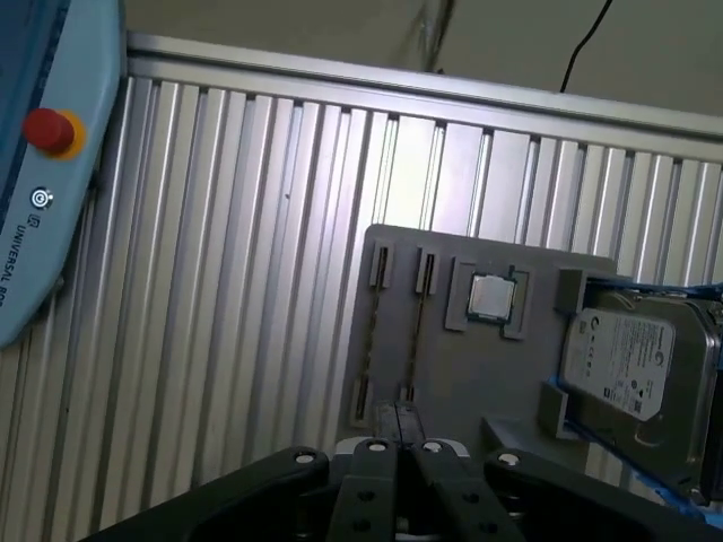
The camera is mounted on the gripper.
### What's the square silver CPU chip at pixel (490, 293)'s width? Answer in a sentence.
The breadth of the square silver CPU chip at pixel (490, 293) is about 3.3cm.

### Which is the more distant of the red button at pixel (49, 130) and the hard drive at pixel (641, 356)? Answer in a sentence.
Of the red button at pixel (49, 130) and the hard drive at pixel (641, 356), the more remote from the camera is the red button.

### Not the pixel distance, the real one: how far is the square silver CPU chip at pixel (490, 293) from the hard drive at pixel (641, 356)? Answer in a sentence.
The hard drive at pixel (641, 356) lies at a distance from the square silver CPU chip at pixel (490, 293) of about 11.3cm.

